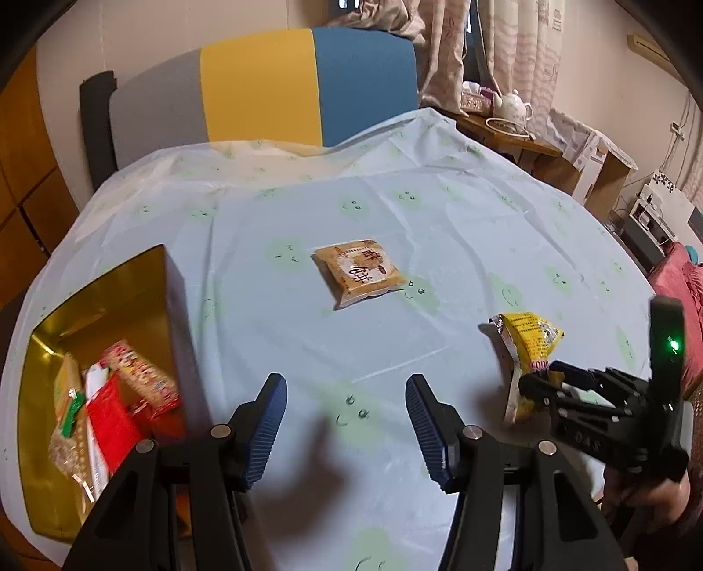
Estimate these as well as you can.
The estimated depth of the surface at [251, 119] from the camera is 0.674m.
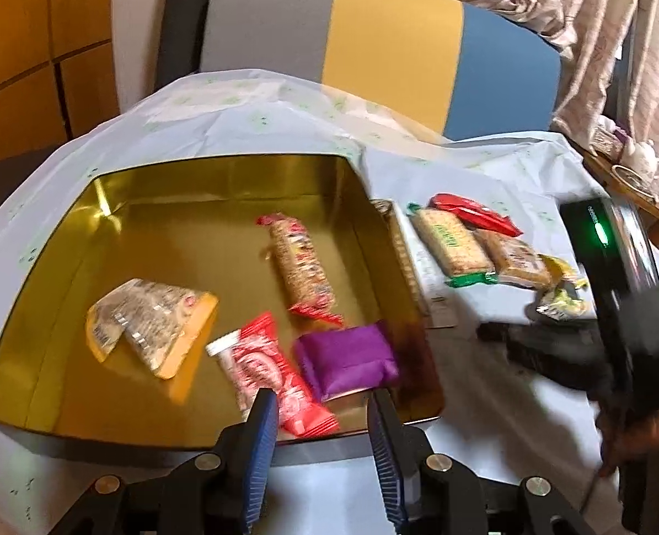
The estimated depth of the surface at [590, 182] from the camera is 0.721m.
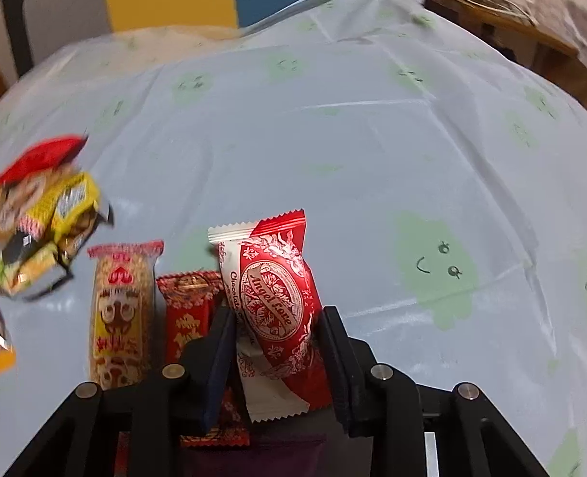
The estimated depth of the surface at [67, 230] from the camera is 0.143m.
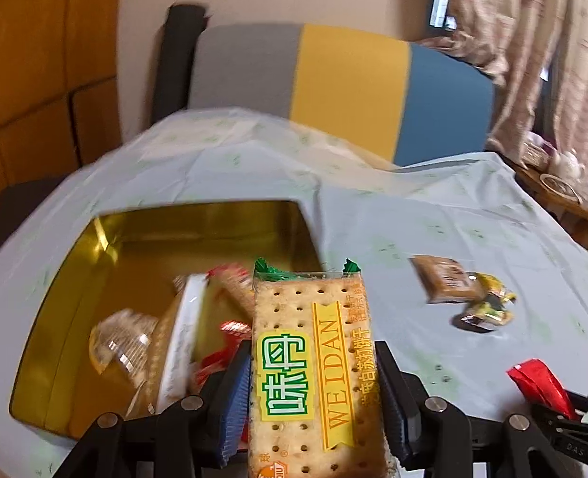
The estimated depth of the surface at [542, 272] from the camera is 0.399m.
